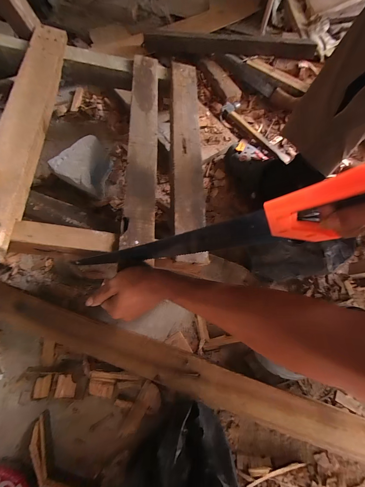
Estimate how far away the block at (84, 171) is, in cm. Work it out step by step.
Opposite edges: (66, 148), (102, 198)
Physical size ≈ 15.2 cm
Size in pixels = √((102 − 66)² + (198 − 148)²) = 62 px
Focal length ≈ 210 px
Depth = focal length × physical size ÷ size in pixels = 210 × 15.2 ÷ 62 = 51.5 cm
